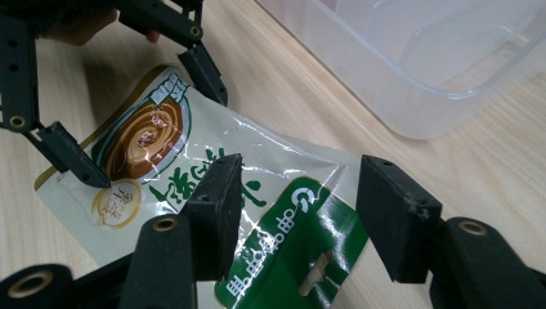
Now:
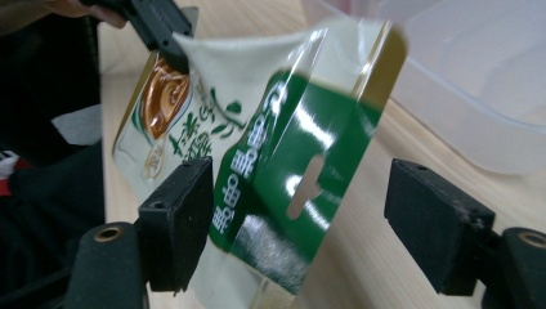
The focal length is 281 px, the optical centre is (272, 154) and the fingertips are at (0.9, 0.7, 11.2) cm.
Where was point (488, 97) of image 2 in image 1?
[408, 63]
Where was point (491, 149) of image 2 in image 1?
[407, 115]
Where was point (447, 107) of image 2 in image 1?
[373, 73]
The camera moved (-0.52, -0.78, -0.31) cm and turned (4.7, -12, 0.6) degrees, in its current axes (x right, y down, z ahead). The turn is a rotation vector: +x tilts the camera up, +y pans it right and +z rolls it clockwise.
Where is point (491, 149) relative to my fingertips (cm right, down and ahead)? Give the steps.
Match in image 1: (407, 115)
Lens distortion: small
Without the rotation = (407, 115) rotated by (-4.7, 12, -0.6) degrees = (487, 133)
Disparity in y = 133 − 149 = -16 px
Pixels from centre = 133 − 154 = -21 px
Depth = (focal length × move down − pixels from centre × move ahead) ÷ disparity = (281 × (-0.78) − (-21) × (-0.31)) ÷ (-16) = (-219.18 − 6.51) ÷ (-16) = -225.69 ÷ (-16) = 14.1 cm
Right of the camera = (x − centre x) × depth ÷ focal length = (491 − 272) × 14.1 ÷ 281 = 11.0 cm
Down from the camera = (y − centre y) × depth ÷ focal length = (149 − 154) × 14.1 ÷ 281 = -0.3 cm
From the fingertips = (right, down, depth) − fingertips = (11.0, -0.3, 14.1) − (0.9, 0.7, 11.2) = (10.1, -1.0, 2.9) cm
Would the fingertips close on that exact spot? no
